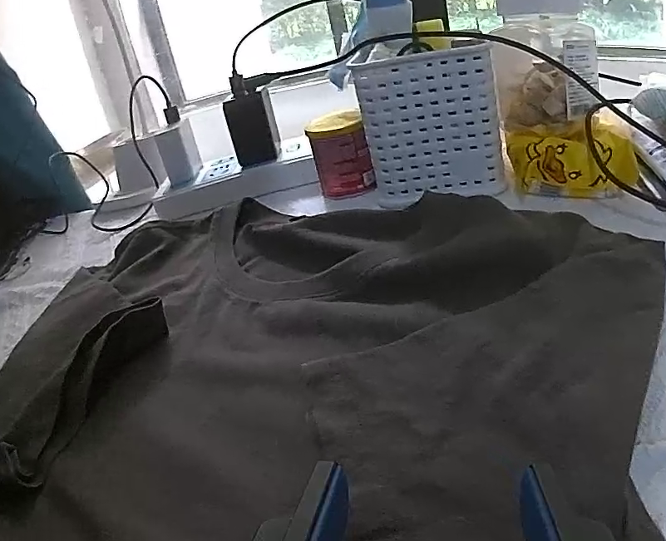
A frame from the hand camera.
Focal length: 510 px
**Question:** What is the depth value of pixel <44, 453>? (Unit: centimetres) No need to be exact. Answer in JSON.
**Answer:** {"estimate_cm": 26}

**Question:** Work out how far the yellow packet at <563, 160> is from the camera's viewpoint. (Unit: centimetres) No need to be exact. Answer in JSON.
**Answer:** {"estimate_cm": 31}

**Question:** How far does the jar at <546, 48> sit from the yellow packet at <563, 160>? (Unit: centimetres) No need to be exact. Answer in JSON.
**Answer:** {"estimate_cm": 8}

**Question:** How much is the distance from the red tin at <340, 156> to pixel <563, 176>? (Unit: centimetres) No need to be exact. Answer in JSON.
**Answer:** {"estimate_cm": 17}

